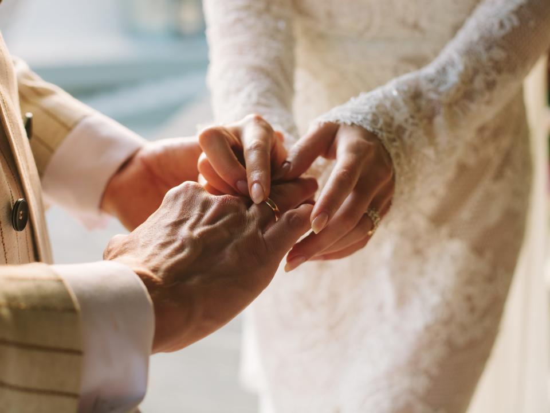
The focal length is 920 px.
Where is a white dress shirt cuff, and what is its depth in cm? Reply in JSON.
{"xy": [87, 166], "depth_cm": 72.8}
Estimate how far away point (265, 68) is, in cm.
75.5
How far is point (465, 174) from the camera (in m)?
0.82
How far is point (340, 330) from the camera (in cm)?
85.1
